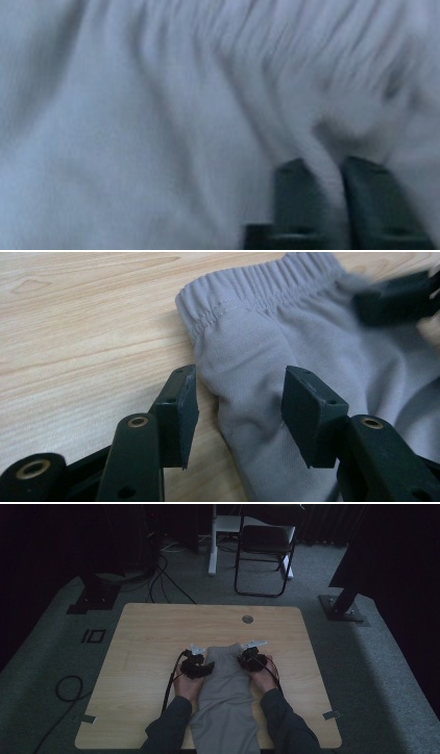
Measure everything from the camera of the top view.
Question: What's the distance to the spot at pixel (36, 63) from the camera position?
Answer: About 13.2 cm.

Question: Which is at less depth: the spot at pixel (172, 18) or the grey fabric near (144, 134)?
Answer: The grey fabric near (144, 134), I think.

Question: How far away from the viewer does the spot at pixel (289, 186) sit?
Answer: Approximately 8.8 cm.

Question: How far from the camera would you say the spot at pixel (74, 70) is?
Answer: Close to 13.3 cm.

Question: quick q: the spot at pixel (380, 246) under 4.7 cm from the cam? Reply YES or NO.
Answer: NO

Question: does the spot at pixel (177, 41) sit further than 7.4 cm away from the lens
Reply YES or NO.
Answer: YES

